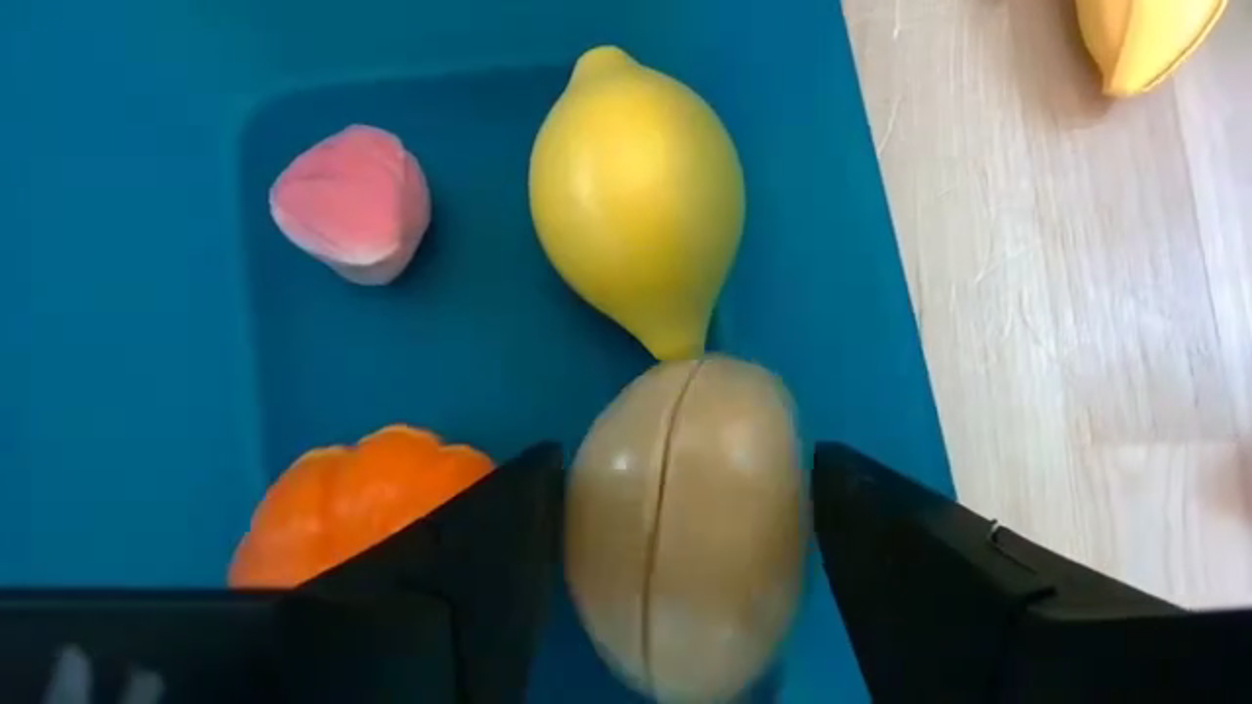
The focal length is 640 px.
Operator: How wide is the lemon, for grasping purposes, in millimeters?
Robot: 45 mm.
